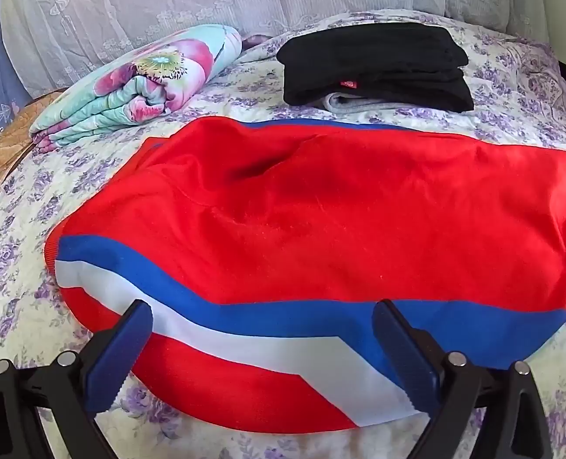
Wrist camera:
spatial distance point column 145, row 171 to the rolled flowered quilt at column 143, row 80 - 0.262 metres
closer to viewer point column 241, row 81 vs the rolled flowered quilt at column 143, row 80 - the rolled flowered quilt at column 143, row 80
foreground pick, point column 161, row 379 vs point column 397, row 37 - point column 161, row 379
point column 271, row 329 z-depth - 0.128 metres
